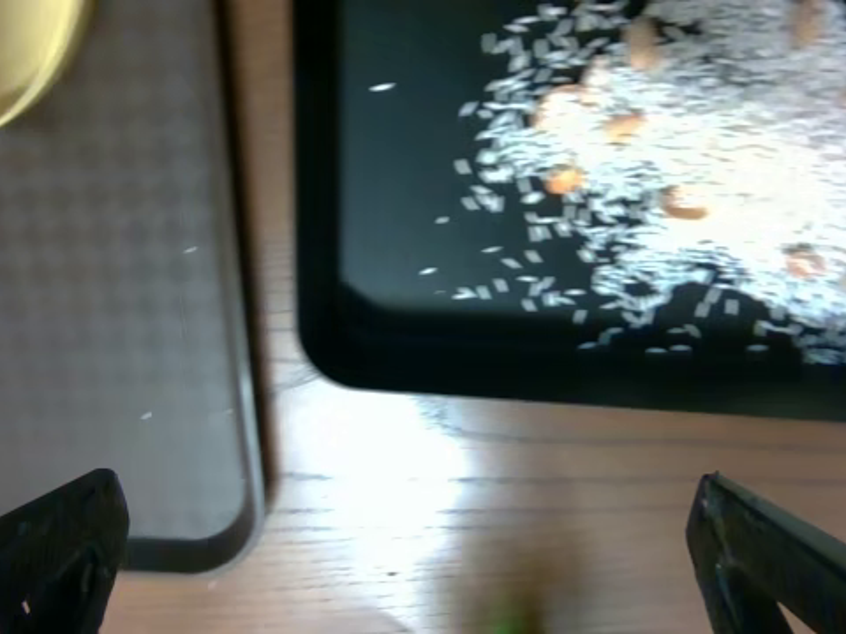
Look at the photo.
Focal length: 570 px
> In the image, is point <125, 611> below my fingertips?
yes
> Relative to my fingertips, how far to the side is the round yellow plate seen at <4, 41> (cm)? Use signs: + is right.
-17.0
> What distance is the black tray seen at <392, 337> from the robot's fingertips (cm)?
17.0
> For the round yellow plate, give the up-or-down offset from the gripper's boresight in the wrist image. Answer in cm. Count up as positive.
7.7
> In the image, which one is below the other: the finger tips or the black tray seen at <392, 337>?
the finger tips
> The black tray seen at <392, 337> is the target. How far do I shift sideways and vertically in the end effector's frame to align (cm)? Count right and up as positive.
(-0.5, -4.8)
